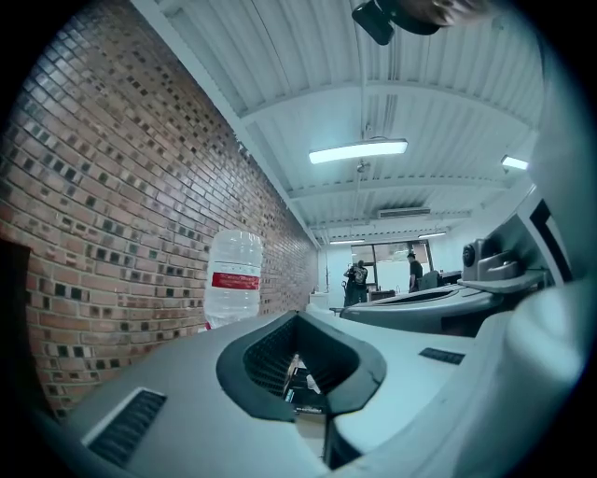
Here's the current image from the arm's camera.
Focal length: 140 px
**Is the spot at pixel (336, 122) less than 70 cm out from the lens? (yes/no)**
no

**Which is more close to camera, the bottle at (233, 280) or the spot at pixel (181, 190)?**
the bottle at (233, 280)

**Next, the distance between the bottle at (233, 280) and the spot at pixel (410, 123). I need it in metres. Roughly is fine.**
2.45 m

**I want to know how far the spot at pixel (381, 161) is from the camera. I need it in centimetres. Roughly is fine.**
193 cm

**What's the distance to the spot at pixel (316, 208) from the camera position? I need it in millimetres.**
3375 mm

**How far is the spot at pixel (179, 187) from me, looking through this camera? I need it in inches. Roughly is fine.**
26 in

